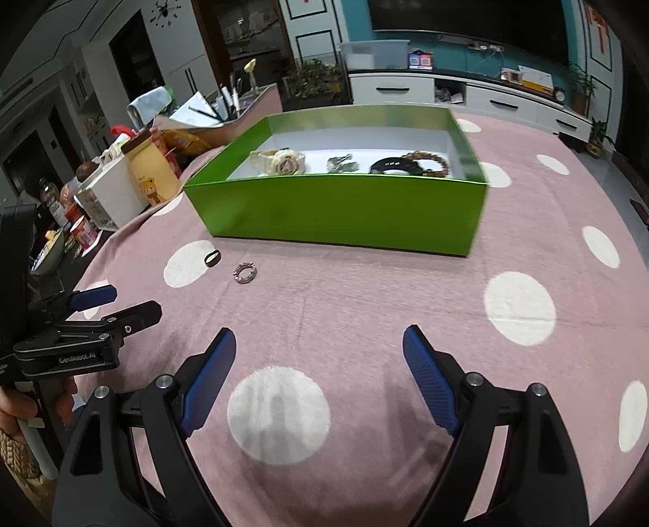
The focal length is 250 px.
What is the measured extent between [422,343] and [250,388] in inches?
4.76

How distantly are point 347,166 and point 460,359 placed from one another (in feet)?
0.858

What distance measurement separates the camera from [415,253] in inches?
8.05

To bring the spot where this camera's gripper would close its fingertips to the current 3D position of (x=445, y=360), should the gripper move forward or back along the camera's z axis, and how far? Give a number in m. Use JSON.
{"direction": "back", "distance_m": 0.045}

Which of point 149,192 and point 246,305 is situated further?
point 149,192

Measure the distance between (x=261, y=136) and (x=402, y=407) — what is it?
0.376 metres

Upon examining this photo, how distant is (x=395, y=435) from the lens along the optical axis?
0.388ft

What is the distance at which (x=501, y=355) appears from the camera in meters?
0.131

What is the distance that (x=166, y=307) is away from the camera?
21.9 cm

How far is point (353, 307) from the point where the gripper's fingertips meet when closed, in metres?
0.059

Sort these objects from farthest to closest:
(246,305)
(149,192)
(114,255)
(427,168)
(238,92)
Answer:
1. (238,92)
2. (149,192)
3. (114,255)
4. (427,168)
5. (246,305)

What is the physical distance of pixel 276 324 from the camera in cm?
18.6

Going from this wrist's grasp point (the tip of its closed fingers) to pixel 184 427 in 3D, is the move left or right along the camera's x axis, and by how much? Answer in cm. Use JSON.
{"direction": "left", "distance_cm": 4.5}

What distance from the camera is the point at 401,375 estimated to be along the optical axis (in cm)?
14.3

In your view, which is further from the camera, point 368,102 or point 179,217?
point 368,102

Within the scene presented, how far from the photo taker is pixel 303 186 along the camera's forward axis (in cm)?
18.4

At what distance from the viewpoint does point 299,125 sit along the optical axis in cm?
33.9

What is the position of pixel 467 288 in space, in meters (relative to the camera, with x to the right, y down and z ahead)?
(0.115, 0.020, 0.172)

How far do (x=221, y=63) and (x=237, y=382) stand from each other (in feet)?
9.566

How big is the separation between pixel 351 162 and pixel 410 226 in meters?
0.165

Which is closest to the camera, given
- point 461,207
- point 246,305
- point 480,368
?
point 480,368

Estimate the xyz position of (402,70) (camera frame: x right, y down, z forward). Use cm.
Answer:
(55.9, -132.7, 127.1)

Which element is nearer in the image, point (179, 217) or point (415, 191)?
point (415, 191)

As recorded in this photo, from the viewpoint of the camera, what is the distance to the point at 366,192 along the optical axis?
17.3 centimetres

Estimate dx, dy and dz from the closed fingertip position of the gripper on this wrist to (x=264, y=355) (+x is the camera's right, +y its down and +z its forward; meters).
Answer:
(-0.042, 0.031, 0.041)

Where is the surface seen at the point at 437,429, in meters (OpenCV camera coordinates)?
(0.071, 0.100, 0.114)

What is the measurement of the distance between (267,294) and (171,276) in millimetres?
131
